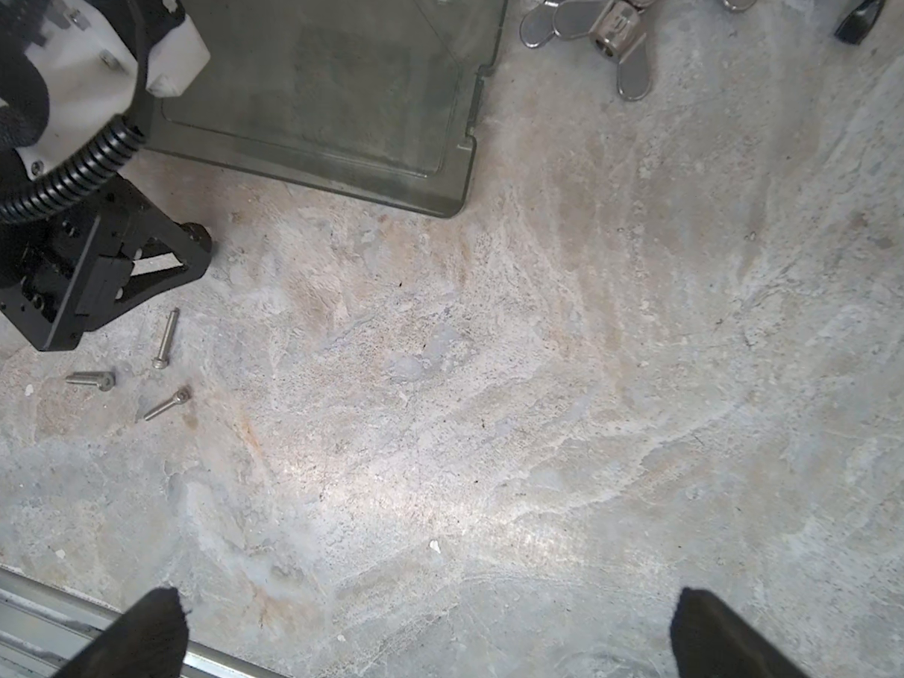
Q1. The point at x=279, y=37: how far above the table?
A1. 0 mm.

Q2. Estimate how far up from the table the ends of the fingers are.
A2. 177 mm.

